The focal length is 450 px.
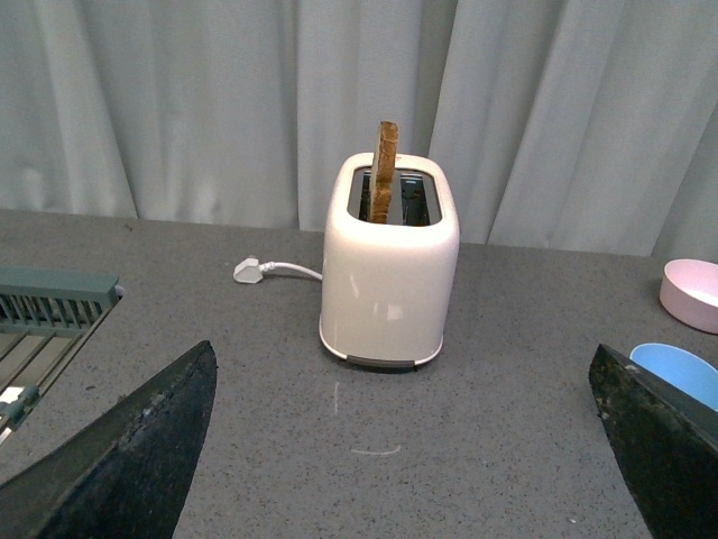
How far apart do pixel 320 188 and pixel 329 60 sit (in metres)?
0.182

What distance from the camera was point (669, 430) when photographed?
0.250 feet

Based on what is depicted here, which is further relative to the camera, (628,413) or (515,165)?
(515,165)

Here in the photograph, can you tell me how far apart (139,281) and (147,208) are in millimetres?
199

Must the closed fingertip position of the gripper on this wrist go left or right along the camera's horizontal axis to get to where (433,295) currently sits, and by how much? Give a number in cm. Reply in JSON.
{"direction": "right", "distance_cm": 6.2}

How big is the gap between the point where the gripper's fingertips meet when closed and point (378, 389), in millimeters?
368

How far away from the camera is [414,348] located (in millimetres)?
456

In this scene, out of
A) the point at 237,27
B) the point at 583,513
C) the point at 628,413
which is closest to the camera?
the point at 628,413

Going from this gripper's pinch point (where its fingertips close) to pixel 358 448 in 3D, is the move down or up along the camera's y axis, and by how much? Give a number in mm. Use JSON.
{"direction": "down", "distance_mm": 133}

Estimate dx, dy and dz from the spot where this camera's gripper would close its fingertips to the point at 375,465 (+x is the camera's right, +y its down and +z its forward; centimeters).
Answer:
(0.6, 14.3, 28.5)

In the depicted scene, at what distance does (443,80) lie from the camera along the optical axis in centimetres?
58.3

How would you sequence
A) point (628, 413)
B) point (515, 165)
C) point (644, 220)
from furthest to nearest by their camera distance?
point (644, 220), point (515, 165), point (628, 413)

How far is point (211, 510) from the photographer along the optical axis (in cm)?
34.6

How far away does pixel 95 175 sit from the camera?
0.702 meters

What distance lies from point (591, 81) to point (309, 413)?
0.534m

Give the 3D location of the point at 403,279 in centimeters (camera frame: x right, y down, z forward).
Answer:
(4.1, 0.3, 40.6)

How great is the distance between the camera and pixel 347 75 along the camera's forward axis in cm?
59.9

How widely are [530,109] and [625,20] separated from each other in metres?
0.142

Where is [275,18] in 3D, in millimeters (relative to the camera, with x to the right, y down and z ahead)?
(-108, -334, 578)

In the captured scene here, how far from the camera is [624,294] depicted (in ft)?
2.061

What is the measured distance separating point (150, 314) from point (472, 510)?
41.1cm

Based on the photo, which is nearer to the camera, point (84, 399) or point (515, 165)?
point (84, 399)

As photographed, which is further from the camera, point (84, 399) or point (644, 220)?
point (644, 220)

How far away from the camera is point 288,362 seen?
0.482 meters

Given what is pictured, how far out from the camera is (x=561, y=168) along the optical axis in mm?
637

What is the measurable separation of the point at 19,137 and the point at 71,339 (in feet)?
1.116

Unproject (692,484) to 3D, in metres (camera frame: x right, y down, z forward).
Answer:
(0.054, 0.034, 0.072)
